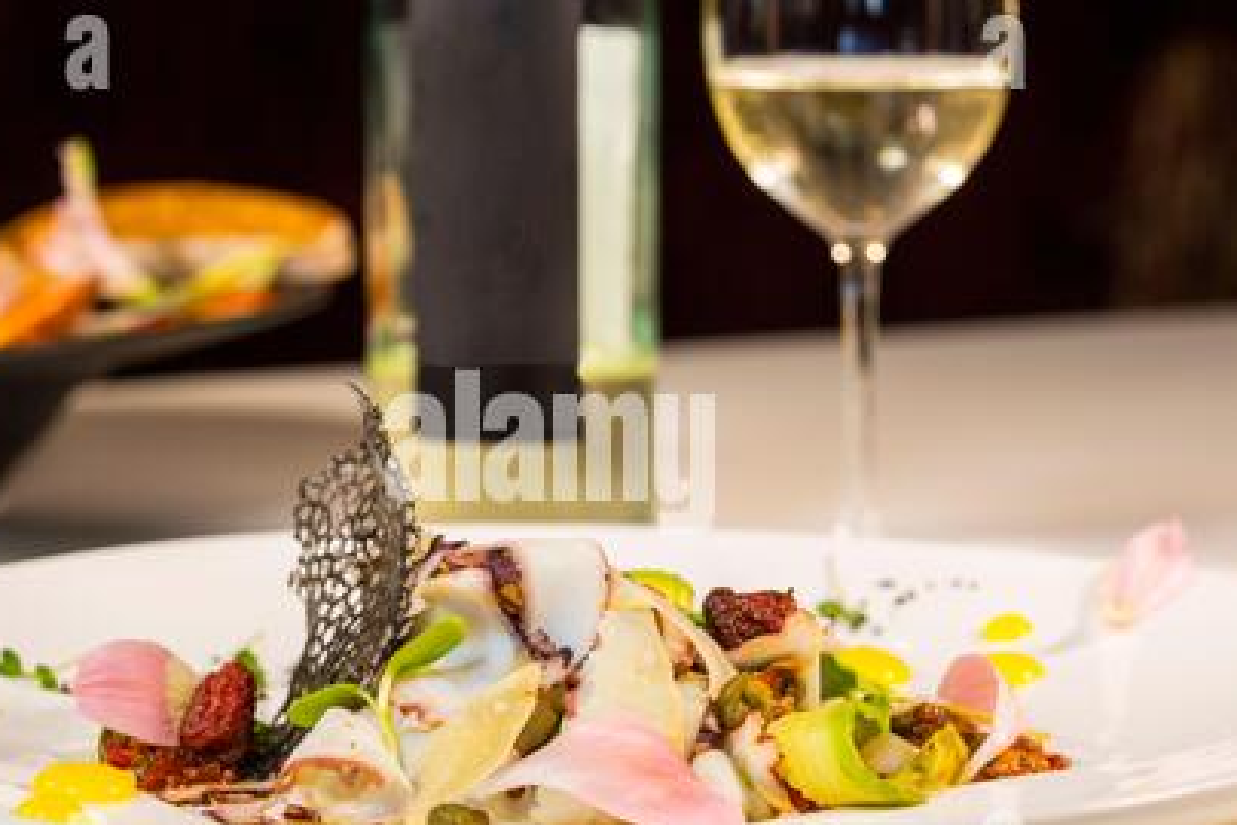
(1) please estimate depth for the white wine near [859, 132]
Solution: approximately 1.076 m
(2) Width across the wine glass stem, please.
Solution: approximately 0.008 m
(3) The dried tomato piece near [221, 716] width?
Solution: approximately 0.012 m
(4) Hey, how wide's the microgreen sprig near [389, 679]?
Solution: approximately 0.014 m
